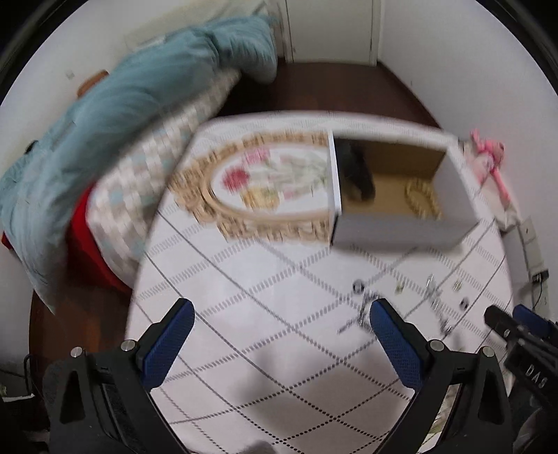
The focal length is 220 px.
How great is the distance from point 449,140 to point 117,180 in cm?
66.8

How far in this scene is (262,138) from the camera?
34.6cm

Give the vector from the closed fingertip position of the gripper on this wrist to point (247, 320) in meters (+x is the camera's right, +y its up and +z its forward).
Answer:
(-0.035, -0.055, 0.086)

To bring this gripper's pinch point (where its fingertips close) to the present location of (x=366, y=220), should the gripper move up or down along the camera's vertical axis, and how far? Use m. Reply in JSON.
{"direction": "up", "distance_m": 0.050}

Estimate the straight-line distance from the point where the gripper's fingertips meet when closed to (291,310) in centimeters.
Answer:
9.7

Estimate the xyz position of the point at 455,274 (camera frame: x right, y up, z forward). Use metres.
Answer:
(0.227, -0.048, 0.207)

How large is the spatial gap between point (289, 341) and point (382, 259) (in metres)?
0.139

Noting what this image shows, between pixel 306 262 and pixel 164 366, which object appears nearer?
pixel 164 366

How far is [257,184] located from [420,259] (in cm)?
24.1

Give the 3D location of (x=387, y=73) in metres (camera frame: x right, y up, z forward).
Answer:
(0.980, 1.506, 1.348)

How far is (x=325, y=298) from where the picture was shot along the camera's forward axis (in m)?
0.220

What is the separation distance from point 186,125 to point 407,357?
0.523m

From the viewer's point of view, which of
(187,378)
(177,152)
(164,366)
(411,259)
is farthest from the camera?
(177,152)

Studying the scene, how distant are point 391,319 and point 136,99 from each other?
20.22 inches

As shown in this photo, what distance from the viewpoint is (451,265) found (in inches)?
8.38

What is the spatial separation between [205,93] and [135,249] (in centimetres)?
46.2

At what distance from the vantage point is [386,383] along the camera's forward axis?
16.7 centimetres

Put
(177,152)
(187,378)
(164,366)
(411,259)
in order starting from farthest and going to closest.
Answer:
(177,152) > (411,259) > (187,378) > (164,366)

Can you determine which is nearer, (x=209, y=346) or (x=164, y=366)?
(x=164, y=366)

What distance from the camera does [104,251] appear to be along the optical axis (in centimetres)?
29.1

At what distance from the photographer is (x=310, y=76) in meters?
1.374

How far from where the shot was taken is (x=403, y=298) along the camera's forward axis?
0.679 ft

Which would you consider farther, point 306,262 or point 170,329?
point 306,262

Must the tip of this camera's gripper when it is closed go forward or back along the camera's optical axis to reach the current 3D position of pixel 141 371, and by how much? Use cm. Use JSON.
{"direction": "back", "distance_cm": 7.6}

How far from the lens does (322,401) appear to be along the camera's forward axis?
16.9 cm

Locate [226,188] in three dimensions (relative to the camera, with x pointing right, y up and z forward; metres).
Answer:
(-0.079, 0.072, 0.302)

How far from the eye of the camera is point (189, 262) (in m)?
0.254
